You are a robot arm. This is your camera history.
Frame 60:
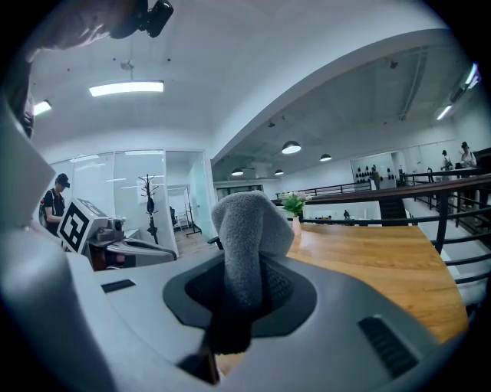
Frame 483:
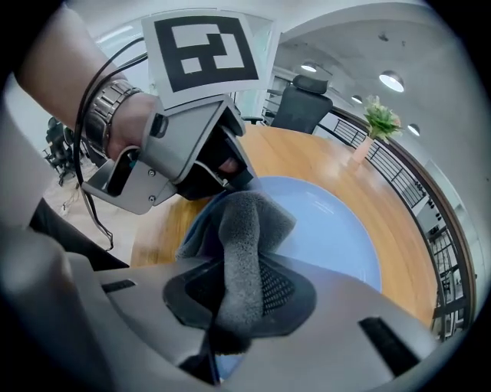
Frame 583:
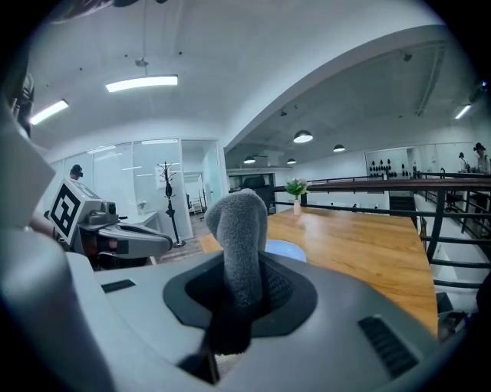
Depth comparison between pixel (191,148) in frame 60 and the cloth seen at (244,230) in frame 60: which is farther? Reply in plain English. It would be pixel (191,148) in frame 60.
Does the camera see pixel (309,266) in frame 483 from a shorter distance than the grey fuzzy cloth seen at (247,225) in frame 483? yep
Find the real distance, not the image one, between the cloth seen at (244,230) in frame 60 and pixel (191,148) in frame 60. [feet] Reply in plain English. ~9.7 ft
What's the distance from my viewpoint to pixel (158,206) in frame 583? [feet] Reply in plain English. Somewhere near 7.1 ft.
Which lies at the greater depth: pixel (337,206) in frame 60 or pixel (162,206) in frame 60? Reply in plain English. The farther one is pixel (337,206) in frame 60.
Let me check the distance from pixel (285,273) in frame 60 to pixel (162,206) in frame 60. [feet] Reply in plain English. roughly 8.7 ft
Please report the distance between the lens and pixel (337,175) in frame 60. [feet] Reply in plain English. Looks like 14.3 ft.
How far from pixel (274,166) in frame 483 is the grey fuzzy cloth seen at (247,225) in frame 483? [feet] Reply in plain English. The distance is about 0.6 ft.
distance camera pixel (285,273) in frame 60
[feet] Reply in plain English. Estimated at 0.2 ft.
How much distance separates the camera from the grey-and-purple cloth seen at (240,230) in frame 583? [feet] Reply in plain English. Maybe 0.3 ft.
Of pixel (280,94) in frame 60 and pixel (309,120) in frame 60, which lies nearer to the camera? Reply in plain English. That's pixel (280,94) in frame 60.
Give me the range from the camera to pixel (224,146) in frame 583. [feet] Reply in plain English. 9.5 ft, roughly.
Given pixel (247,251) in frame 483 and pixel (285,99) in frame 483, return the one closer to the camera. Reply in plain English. I'd say pixel (247,251) in frame 483.
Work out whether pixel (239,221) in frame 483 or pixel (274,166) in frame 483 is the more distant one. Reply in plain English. Pixel (274,166) in frame 483 sits farther back.
